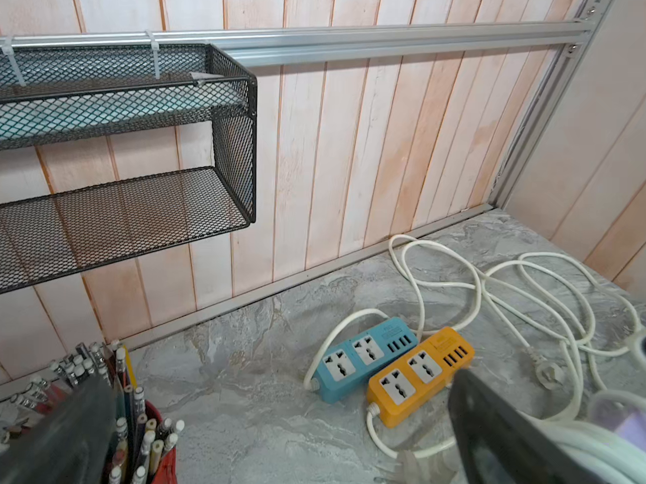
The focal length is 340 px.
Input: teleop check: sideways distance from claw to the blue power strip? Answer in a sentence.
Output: The horizontal offset in the image from the tool tip to the blue power strip is 10.6 cm right.
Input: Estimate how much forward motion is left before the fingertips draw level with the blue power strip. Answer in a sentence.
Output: Looking down the gripper's axis, the fingertips are behind the blue power strip by 25.7 cm.
